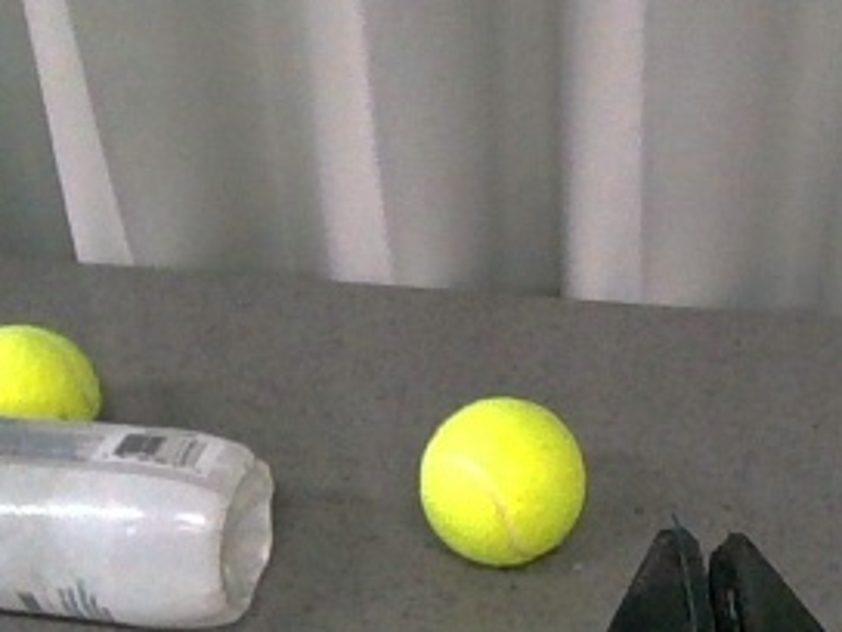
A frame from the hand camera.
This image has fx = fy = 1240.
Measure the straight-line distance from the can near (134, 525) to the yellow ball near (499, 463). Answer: about 13.9 cm
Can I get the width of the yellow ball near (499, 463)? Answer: about 6.6 cm
